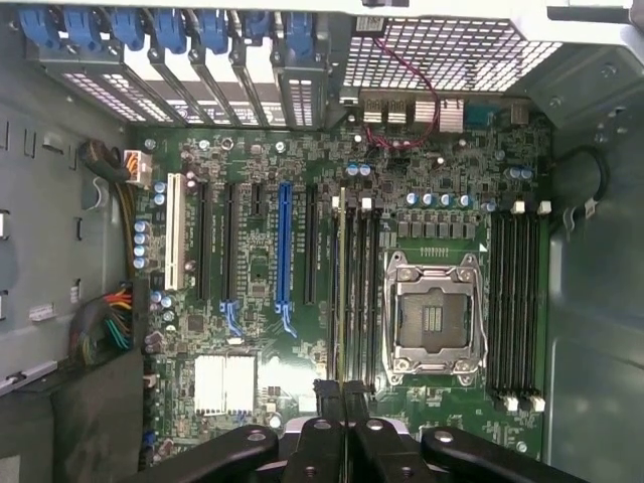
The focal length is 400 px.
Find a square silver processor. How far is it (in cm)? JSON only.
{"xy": [433, 321], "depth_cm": 30.4}
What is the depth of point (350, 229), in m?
0.304
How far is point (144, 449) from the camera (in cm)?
29.7
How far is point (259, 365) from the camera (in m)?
0.305
